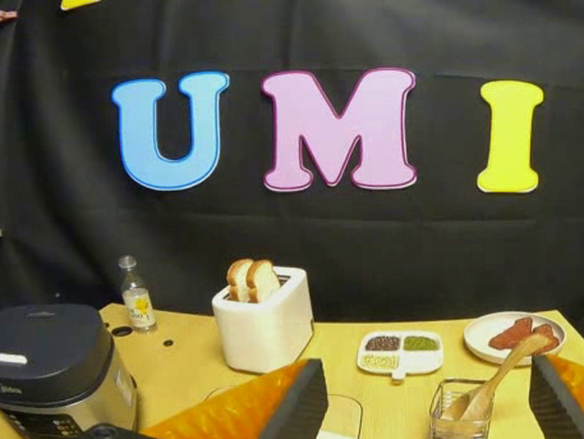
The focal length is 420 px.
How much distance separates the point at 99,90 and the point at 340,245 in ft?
2.58

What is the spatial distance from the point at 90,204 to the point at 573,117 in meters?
1.31

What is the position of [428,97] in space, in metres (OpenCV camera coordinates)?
(0.309, -0.322, 0.879)

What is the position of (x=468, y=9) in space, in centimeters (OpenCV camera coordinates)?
(40.5, -59.5, 82.9)

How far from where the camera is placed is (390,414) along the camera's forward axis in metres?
0.55

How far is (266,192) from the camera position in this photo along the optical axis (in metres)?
0.97

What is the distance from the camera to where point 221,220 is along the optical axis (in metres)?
0.99

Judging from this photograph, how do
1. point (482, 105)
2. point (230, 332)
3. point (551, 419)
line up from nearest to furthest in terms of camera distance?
point (551, 419), point (230, 332), point (482, 105)

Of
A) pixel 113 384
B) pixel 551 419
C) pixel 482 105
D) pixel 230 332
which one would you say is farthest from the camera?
pixel 482 105

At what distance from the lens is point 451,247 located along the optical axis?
3.064 feet

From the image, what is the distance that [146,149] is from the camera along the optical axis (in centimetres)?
98.3

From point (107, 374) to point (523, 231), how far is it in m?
0.95

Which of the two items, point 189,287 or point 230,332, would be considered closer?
point 230,332

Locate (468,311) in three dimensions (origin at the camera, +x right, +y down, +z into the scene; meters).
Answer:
(0.434, 0.278, 0.960)

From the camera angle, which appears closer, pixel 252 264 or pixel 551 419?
pixel 551 419

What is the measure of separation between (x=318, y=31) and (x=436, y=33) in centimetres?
28.7

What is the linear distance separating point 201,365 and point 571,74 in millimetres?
1171

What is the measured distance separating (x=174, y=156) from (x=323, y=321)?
0.58 m

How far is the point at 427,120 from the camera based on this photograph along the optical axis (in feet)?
2.92

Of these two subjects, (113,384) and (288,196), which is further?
(288,196)

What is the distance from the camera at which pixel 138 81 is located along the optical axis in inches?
37.67

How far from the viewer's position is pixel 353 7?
85.8 centimetres

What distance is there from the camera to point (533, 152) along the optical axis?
0.87 metres
